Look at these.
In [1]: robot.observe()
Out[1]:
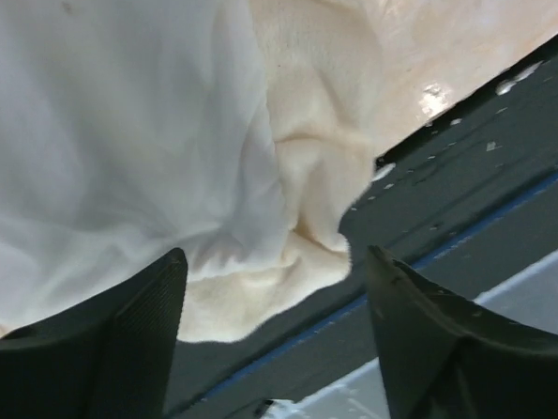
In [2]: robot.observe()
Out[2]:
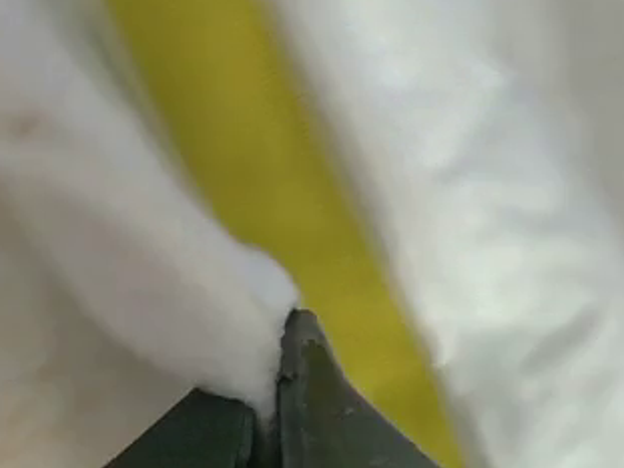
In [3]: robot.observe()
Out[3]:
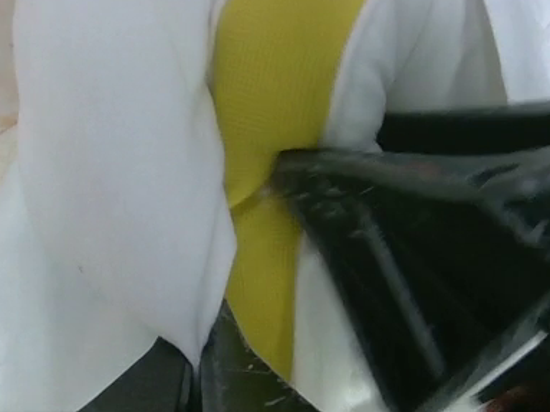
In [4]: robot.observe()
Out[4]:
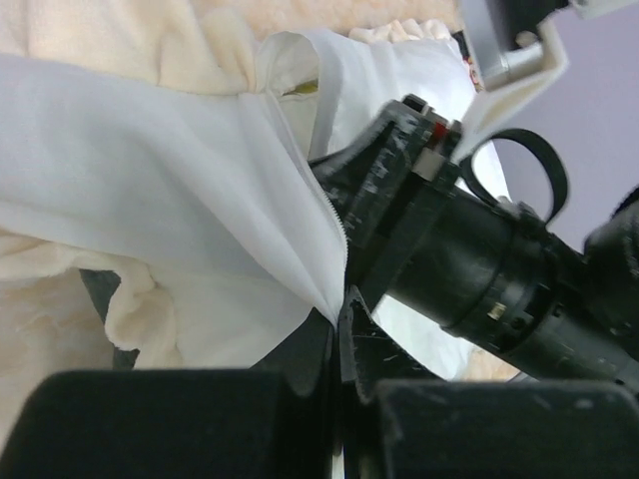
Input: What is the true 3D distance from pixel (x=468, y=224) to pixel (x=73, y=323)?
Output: 25.8cm
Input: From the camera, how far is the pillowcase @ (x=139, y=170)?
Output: 19.4cm
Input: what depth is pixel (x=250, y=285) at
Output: 19.4cm
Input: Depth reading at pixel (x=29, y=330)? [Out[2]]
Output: 40.1cm
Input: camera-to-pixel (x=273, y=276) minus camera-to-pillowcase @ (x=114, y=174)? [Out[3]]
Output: 2.3cm
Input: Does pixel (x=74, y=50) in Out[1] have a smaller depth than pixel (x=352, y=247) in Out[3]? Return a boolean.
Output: true
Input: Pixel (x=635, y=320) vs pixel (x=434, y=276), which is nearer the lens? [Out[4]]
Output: pixel (x=635, y=320)
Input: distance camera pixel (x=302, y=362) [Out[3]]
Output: 17.5cm
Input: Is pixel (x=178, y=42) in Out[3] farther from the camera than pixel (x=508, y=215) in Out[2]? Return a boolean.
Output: false
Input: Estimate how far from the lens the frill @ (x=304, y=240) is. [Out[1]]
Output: 16.8cm
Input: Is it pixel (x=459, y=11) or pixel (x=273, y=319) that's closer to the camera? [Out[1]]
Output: pixel (x=459, y=11)
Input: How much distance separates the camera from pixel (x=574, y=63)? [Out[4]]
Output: 66.7cm
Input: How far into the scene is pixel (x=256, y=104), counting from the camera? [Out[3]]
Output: 17.2cm
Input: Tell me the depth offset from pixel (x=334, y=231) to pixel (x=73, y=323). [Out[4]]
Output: 14.3cm
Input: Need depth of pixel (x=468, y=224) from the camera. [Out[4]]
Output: 16.3cm
